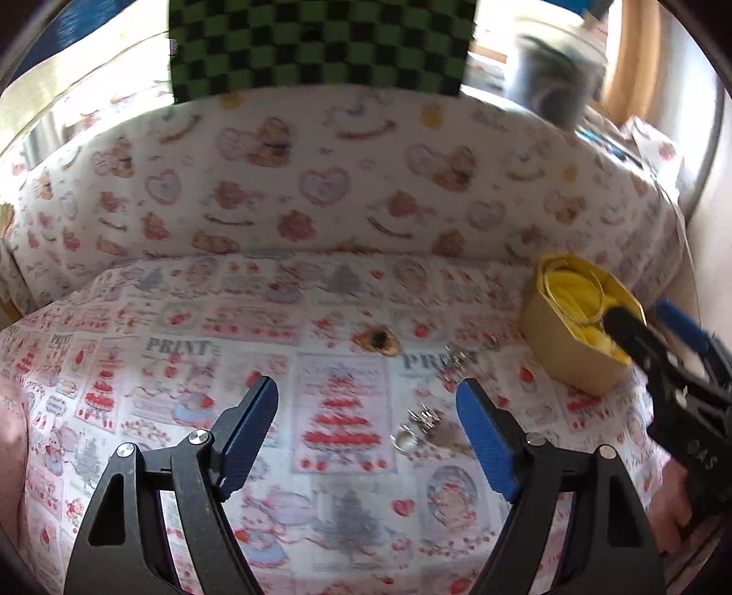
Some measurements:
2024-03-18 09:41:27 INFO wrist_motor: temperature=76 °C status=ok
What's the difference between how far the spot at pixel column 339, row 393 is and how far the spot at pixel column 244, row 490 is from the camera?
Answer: About 45mm.
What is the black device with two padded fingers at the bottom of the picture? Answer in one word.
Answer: Gripper
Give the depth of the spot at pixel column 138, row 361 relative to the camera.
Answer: About 142mm.
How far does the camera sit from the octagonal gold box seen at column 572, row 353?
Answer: About 145mm.
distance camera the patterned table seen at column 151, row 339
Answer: About 155mm.
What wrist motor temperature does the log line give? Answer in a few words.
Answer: 76 °C
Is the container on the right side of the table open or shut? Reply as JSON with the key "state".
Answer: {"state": "open"}
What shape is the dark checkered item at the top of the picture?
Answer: The part of it in view is roughly rectangular.
